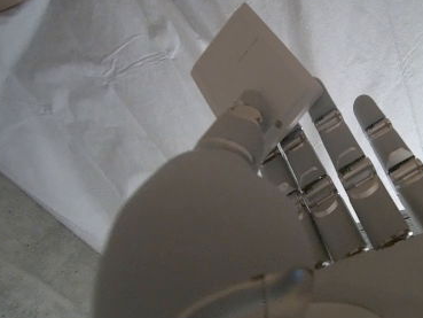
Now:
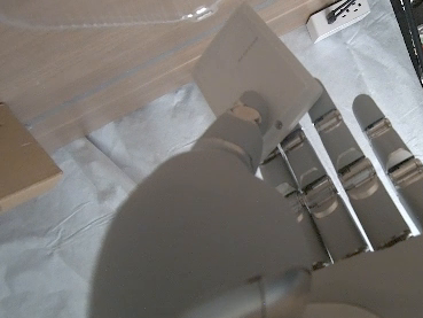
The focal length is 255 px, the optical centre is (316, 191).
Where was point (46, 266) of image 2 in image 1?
[103, 100]
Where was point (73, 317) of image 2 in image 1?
[129, 157]
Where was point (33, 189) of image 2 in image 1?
out of view
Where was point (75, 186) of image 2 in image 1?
[126, 14]
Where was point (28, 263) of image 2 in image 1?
[87, 93]
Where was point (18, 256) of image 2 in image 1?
[78, 83]
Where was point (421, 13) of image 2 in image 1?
out of view
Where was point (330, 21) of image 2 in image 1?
out of view
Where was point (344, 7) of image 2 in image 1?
out of view
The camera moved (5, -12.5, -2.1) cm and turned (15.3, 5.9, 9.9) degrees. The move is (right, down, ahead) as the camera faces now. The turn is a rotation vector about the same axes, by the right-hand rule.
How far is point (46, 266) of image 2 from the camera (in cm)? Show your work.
Match in image 1: (103, 100)
Lens distortion: small, but non-square pixels can throw off triangulation
Estimated depth ≈ 70.8 cm
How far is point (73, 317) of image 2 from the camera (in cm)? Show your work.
Match in image 1: (129, 157)
Lens distortion: small, but non-square pixels can throw off triangulation
Estimated depth ≈ 77.5 cm
